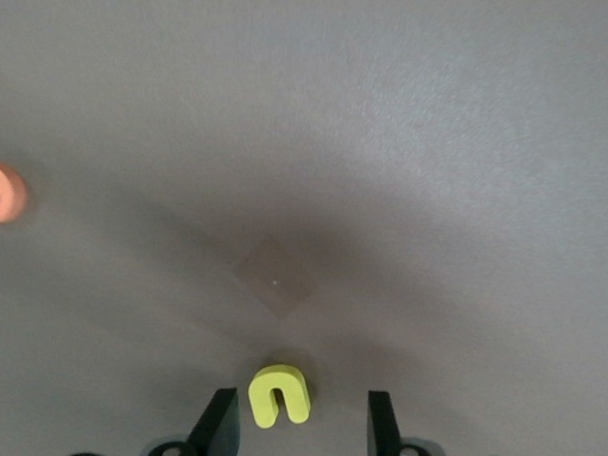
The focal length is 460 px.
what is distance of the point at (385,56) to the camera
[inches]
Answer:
6.8 in
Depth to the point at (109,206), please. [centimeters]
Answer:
19.3 cm
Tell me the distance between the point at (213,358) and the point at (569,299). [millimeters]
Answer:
149 mm
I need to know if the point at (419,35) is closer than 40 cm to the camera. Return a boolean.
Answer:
true
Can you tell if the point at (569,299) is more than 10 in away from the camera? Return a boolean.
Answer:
false
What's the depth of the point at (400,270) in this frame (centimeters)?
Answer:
18.2 cm
